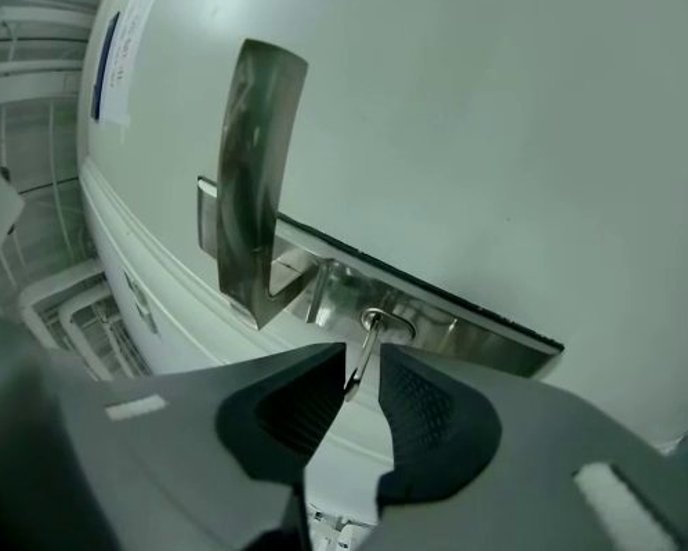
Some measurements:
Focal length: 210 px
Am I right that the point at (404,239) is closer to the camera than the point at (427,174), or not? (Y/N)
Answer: N
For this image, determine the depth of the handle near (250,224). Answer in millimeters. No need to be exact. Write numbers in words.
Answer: Seventy millimetres
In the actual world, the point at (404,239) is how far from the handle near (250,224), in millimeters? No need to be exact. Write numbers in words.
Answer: Seventy-four millimetres
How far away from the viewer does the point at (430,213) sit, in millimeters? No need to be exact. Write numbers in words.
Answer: Ninety-three millimetres
